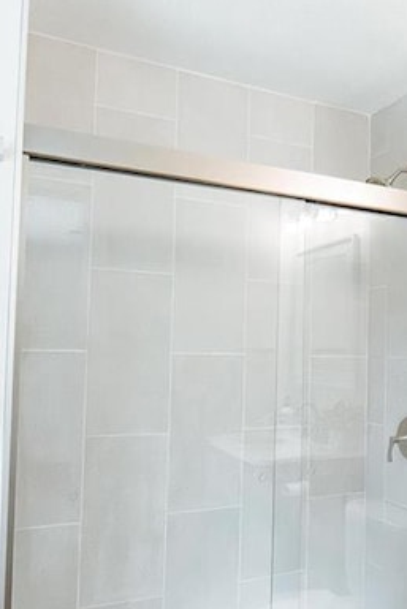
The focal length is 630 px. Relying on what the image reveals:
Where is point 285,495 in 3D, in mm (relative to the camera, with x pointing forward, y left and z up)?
(2178, -297, -675)

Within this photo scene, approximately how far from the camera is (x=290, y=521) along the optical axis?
2175mm

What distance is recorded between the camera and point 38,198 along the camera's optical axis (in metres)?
1.80

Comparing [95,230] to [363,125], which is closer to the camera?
[95,230]

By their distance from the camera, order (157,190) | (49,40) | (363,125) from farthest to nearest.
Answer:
(363,125) → (49,40) → (157,190)

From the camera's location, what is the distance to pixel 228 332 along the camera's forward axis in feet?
7.72

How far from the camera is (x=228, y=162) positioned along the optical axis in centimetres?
185

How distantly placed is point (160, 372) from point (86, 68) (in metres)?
1.15

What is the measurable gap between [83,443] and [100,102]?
1.25 metres

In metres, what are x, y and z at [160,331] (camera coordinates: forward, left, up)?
(2.35, 0.14, -0.10)

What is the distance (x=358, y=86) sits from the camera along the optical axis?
8.44 ft

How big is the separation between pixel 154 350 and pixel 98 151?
0.85m

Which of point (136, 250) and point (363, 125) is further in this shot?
point (363, 125)

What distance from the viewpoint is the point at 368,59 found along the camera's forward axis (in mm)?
2341

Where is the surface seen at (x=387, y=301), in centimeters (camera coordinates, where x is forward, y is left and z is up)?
(225, -68, 1)

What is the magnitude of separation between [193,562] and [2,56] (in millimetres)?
1747

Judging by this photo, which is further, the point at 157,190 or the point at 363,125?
the point at 363,125

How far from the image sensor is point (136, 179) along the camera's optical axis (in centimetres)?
187

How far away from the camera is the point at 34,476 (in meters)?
2.14

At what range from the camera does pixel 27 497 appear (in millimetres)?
2137

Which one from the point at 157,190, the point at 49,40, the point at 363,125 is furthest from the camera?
the point at 363,125

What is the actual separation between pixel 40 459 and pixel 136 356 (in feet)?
1.53

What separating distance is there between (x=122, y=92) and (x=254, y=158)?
1.86 feet
